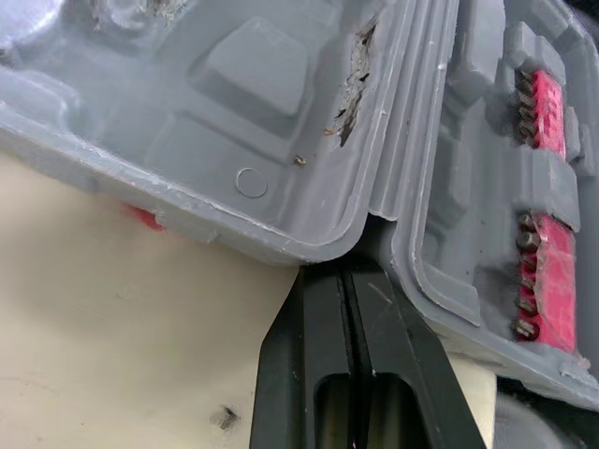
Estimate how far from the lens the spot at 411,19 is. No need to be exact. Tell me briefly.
Depth: 11 cm.

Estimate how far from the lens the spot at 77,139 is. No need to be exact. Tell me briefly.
Depth: 6 cm.

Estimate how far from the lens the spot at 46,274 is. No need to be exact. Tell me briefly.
Depth: 9 cm.

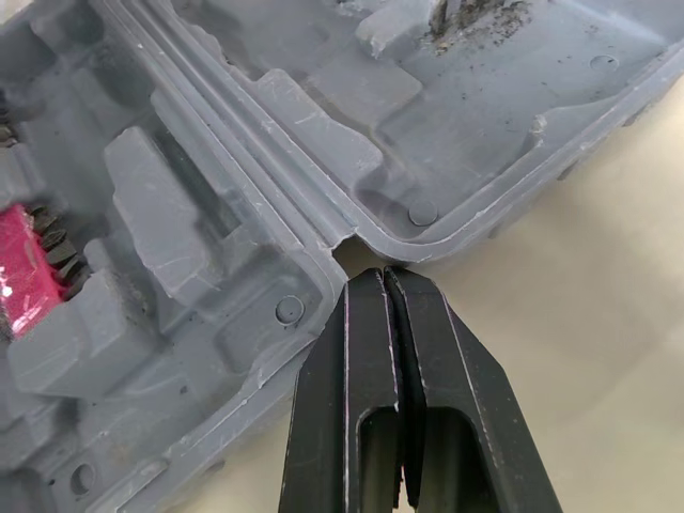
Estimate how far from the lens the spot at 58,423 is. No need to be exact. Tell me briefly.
Depth: 11 cm.

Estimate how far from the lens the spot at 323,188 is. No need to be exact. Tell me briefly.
Depth: 11 cm.

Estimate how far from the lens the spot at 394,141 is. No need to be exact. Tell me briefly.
Depth: 12 cm.

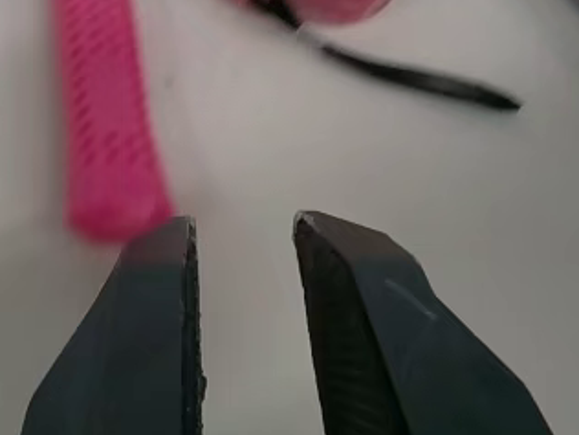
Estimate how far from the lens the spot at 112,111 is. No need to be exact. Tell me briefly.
Depth: 15 cm.

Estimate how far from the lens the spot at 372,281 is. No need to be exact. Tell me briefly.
Depth: 8 cm.

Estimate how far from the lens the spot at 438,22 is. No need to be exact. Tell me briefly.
Depth: 20 cm.

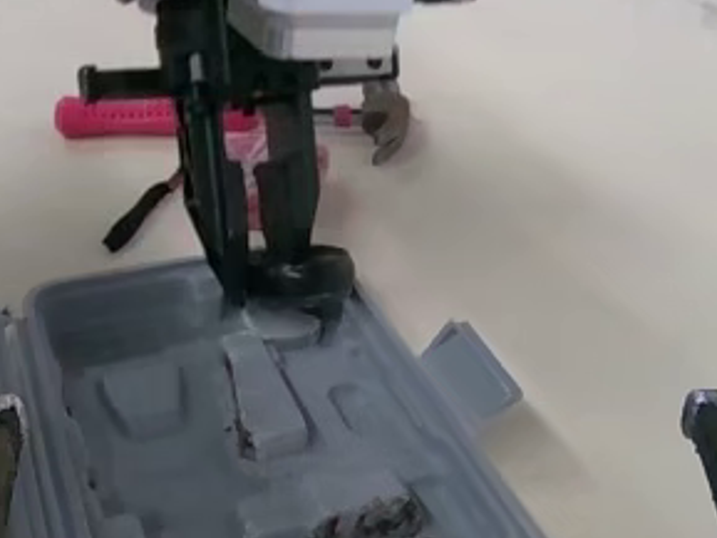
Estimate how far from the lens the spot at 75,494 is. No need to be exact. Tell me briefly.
Depth: 26 cm.

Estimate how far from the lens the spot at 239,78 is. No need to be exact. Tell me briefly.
Depth: 32 cm.

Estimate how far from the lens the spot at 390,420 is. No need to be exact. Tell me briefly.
Depth: 31 cm.

